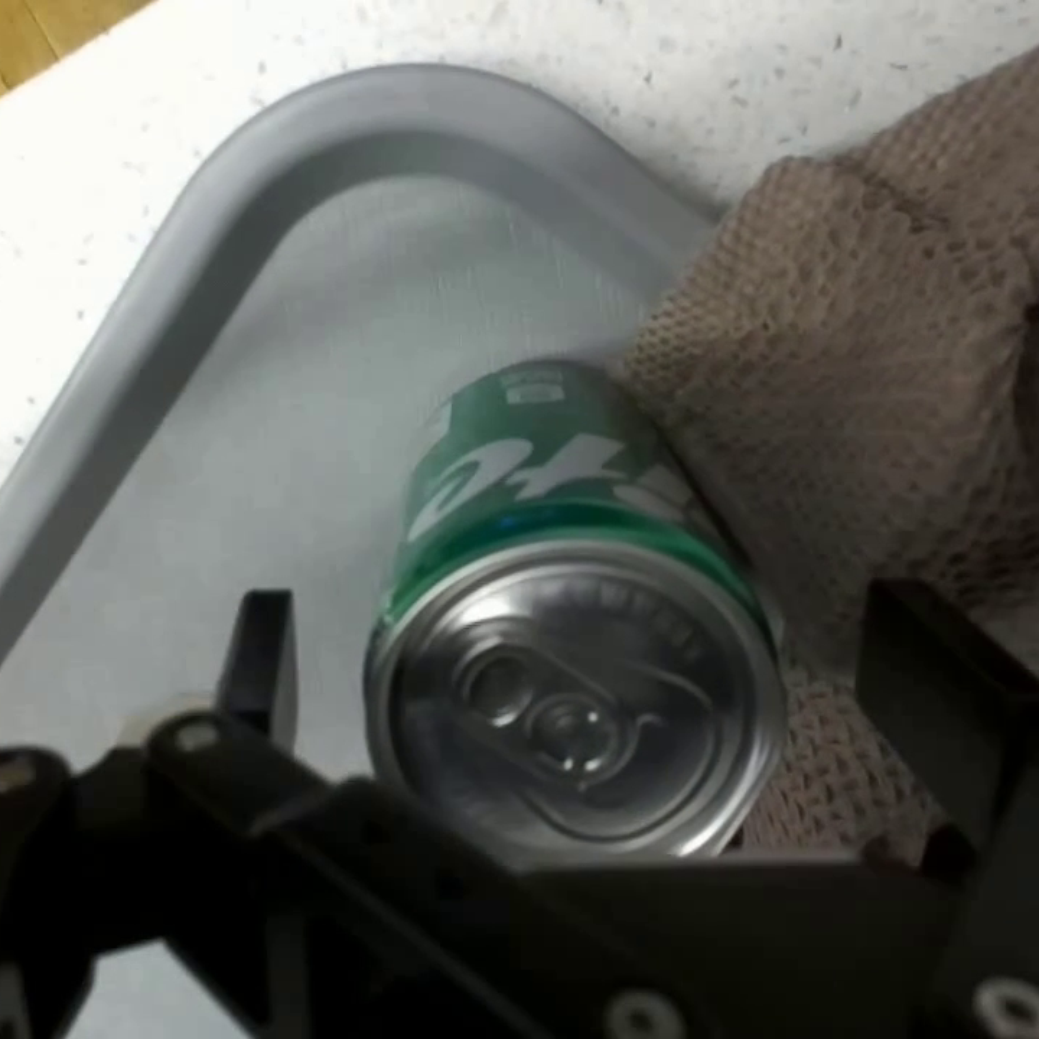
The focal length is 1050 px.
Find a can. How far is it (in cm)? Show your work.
Position in the image: (573, 680)
Opposite edges: (381, 609), (762, 609)
Apparent size = 762 - 381 = 381 px
Actual size ≈ 4.8 cm
Depth = focal length × actual size / apparent size = 1050 × 4.8 / 381 = 13.2 cm
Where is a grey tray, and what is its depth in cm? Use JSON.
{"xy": [419, 235], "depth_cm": 21.9}
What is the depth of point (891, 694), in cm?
14.9
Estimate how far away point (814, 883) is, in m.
0.091
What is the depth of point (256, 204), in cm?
20.7
